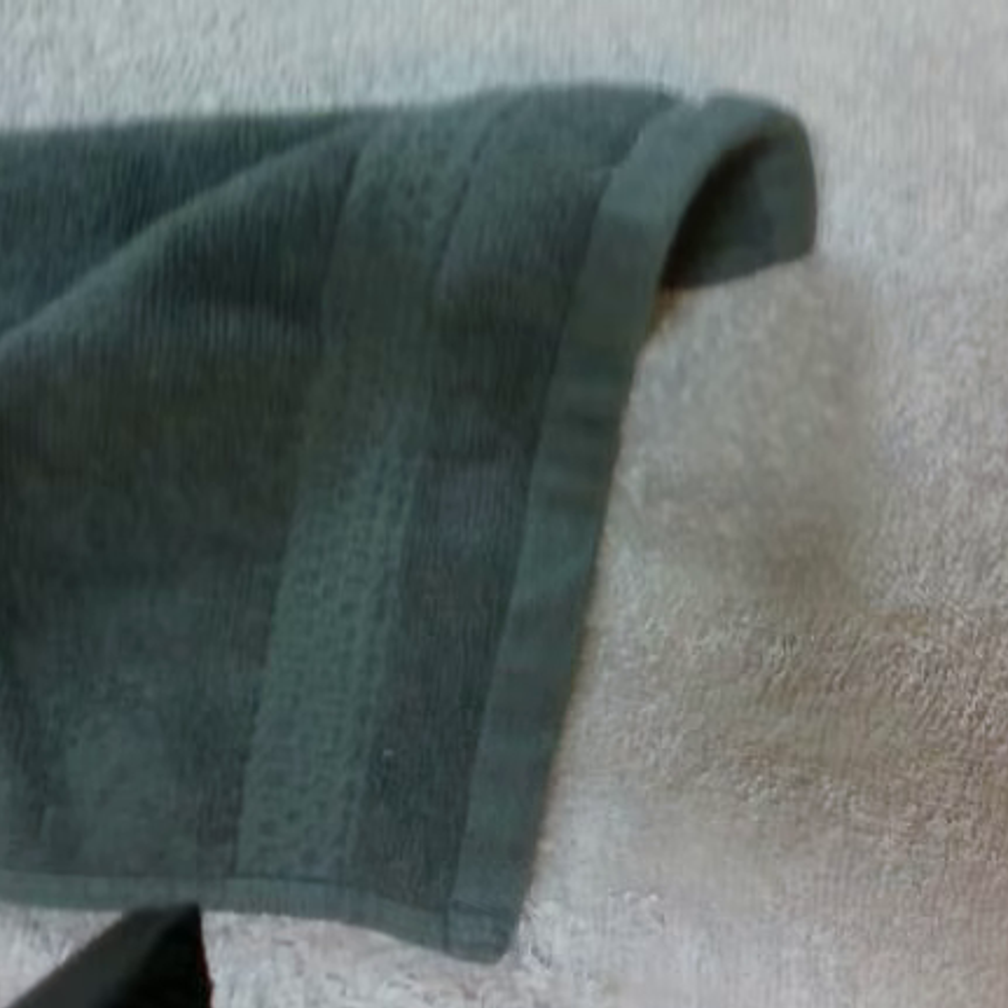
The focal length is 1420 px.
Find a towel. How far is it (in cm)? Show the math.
Pixel: (221, 419)
Endpoints: (319, 115), (319, 915)
Size in pixels = 915 - 115 = 800 px
Real size: about 18.8 cm
Depth = focal length * real size / size in pixels = 1420 * 18.8 / 800 = 33.4 cm
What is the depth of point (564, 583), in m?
0.34
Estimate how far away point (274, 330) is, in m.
0.33
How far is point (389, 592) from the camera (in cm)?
33.3
